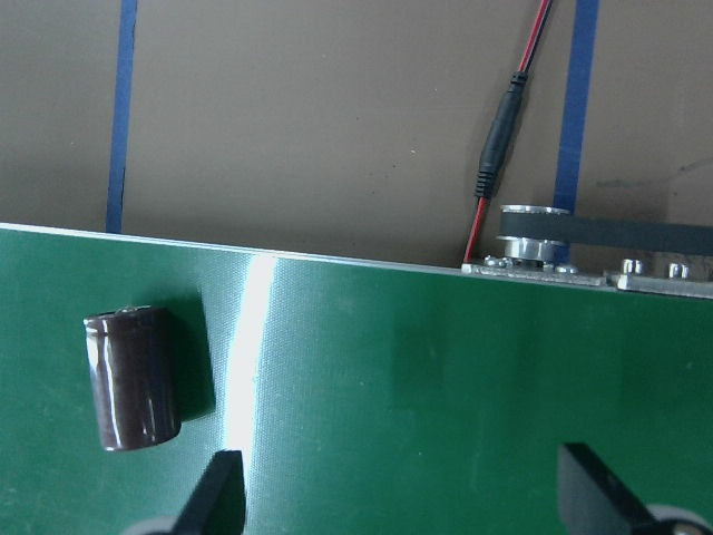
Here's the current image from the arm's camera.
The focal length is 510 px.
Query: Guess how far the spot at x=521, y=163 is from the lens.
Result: 245 mm.
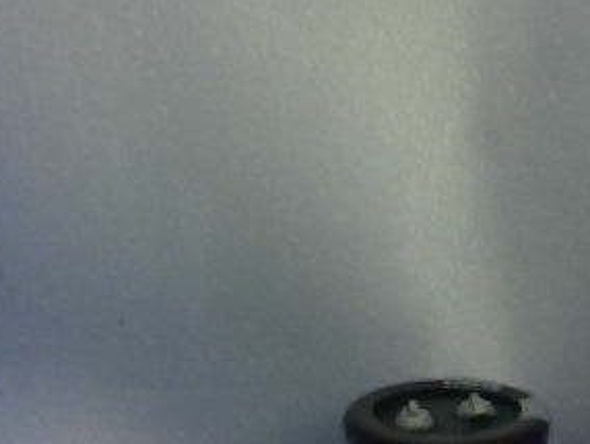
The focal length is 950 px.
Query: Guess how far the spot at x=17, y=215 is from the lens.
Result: 169 mm.
